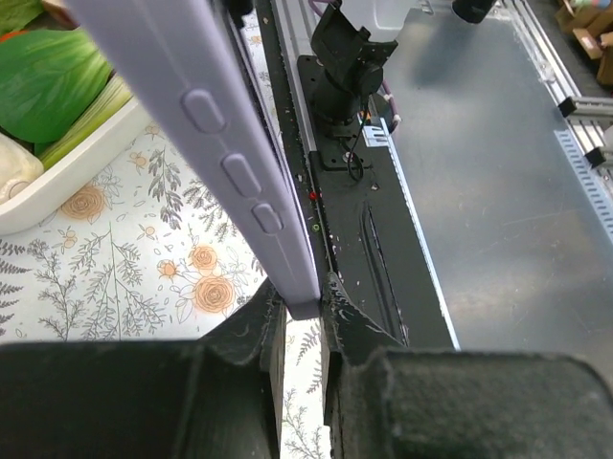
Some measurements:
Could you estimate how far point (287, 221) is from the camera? about 3.2 inches
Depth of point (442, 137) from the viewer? about 22.6 inches
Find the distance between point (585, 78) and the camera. about 91.1 inches
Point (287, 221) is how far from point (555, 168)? about 26.9 inches
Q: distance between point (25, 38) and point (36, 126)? about 3.4 inches
